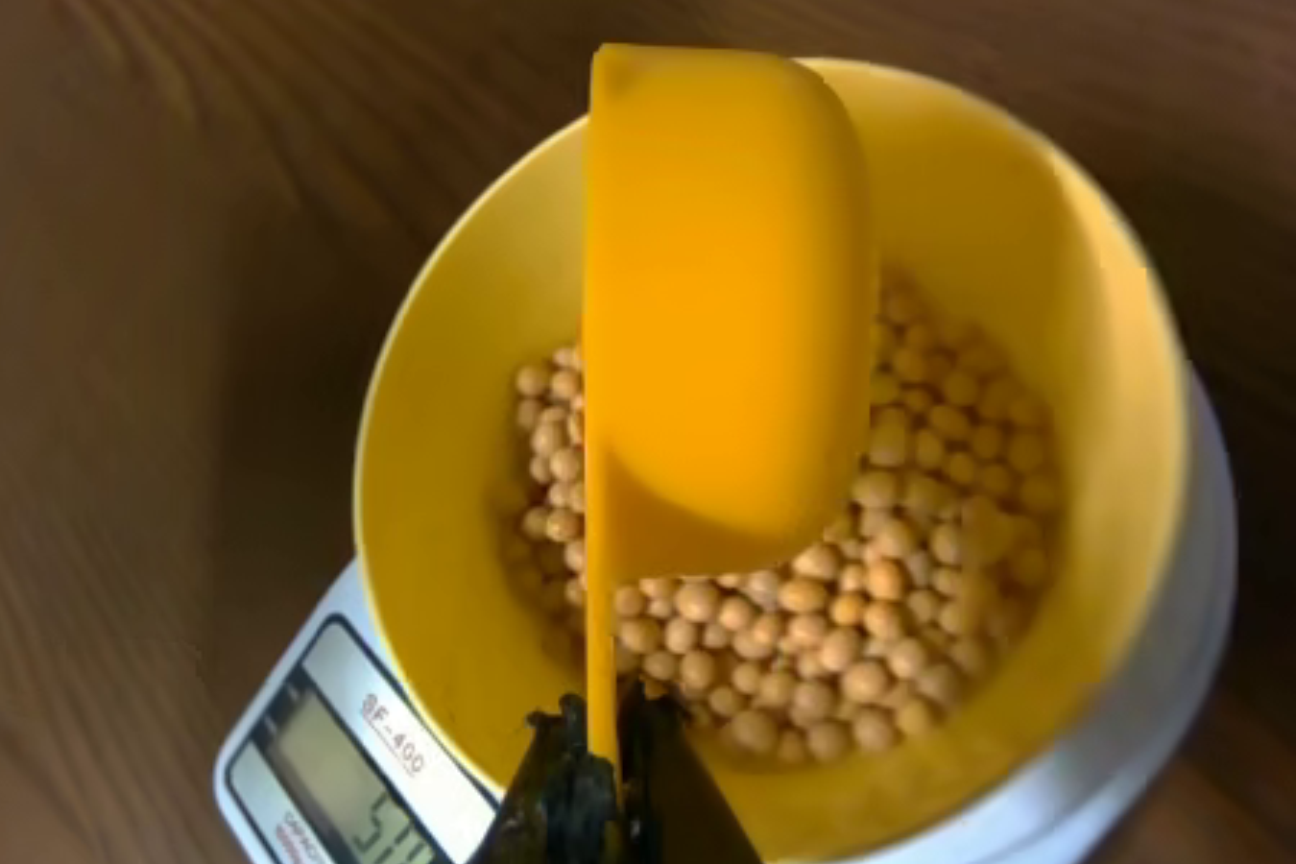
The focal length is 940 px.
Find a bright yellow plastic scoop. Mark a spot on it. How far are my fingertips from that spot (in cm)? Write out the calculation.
Where the fingertips would meet: at (582, 803), depth ≈ 9.5 cm
Bright yellow plastic scoop: at (730, 246), depth ≈ 9.4 cm
Forward = object depth - fingertip depth = 9.4 - 9.5 = -0.1 cm
Right of the fingertips ≈ 1.5 cm
Down from the fingertips ≈ -5.6 cm
Distance = sqrt(forward^2 + right^2 + down^2) = sqrt((-0.1)^2 + 1.5^2 + (-5.6)^2) = 5.8 cm
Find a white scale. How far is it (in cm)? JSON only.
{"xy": [358, 813], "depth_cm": 21.3}
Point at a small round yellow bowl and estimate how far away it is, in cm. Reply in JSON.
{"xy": [1000, 223], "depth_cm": 13.2}
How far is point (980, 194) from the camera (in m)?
0.133
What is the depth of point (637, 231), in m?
0.094
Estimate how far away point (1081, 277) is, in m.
0.121
